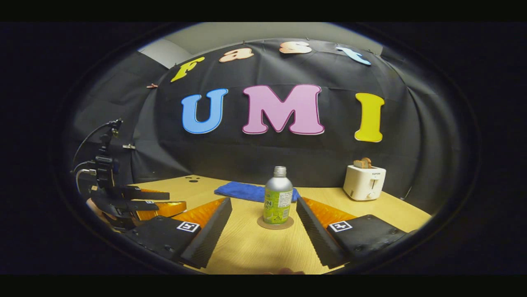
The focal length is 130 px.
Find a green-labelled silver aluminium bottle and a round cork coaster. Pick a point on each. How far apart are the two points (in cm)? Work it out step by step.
Green-labelled silver aluminium bottle: pixel (278, 201), depth ≈ 28.3 cm
Round cork coaster: pixel (276, 227), depth ≈ 28.2 cm
Offset across the image ≈ 8.9 cm
Depth offset = 28.3 - 28.2 = 0.1 cm
Distance = √(offset across the image² + depth offset²) = √(8.9² + 0.1²) = 8.9 cm
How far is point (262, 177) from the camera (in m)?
0.640
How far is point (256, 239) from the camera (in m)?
0.231
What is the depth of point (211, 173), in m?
0.711
